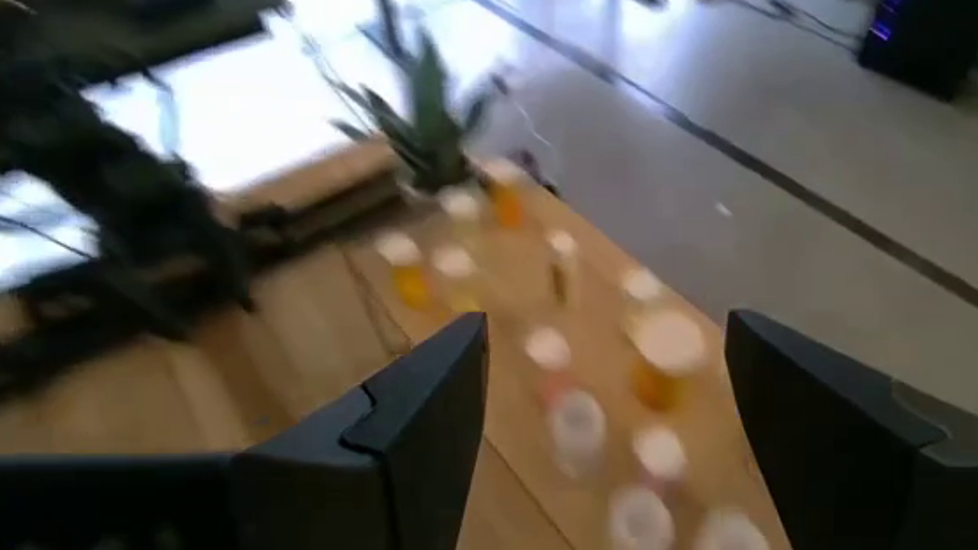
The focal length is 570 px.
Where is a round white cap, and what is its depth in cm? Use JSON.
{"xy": [545, 346], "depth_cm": 37.9}
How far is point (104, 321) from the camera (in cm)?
63.0
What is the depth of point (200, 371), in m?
0.604
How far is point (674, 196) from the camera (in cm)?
204.7
